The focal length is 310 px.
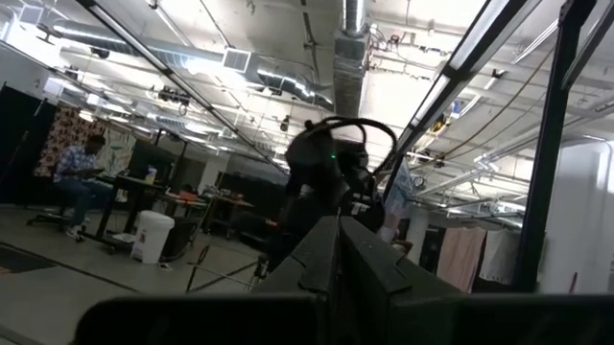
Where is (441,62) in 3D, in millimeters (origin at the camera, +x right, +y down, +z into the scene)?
(1309, -1118, 3063)

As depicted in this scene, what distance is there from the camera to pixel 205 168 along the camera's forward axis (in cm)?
545.4

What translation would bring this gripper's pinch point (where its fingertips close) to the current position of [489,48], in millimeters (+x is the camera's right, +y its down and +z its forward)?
(1095, -800, 1781)

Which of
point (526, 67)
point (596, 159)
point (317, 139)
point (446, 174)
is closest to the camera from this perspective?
point (317, 139)

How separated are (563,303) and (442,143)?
5.211 metres

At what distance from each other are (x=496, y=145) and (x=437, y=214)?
1620 mm

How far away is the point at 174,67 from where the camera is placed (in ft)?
13.469

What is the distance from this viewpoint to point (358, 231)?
91mm

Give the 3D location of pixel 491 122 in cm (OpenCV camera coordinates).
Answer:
(226.4, -66.3, 384.0)

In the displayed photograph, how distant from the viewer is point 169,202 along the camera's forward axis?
4.863 m

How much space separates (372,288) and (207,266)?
15.078 ft

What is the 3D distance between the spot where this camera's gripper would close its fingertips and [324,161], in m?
0.270

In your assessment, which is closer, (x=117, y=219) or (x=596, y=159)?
(x=596, y=159)

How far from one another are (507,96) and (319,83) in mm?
2196

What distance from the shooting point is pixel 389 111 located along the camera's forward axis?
423.4 centimetres

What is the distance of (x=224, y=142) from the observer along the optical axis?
18.148ft

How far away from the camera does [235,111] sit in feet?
17.881

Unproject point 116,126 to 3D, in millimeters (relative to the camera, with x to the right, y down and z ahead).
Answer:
(-3305, -846, 5277)

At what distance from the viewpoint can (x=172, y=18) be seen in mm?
3660

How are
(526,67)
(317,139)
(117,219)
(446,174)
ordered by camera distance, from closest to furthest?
(317,139) → (526,67) → (117,219) → (446,174)

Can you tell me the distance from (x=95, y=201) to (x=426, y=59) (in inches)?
181.76

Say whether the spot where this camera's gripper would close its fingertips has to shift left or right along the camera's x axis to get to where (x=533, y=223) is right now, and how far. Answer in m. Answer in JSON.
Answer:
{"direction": "right", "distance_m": 0.491}

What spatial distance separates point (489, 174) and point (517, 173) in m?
0.389

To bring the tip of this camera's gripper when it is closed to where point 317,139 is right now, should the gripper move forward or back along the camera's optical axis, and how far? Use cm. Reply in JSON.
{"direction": "forward", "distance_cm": 28.0}

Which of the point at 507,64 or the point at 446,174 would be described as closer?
the point at 507,64

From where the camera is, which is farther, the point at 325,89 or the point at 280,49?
the point at 325,89

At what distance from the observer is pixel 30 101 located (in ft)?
14.683
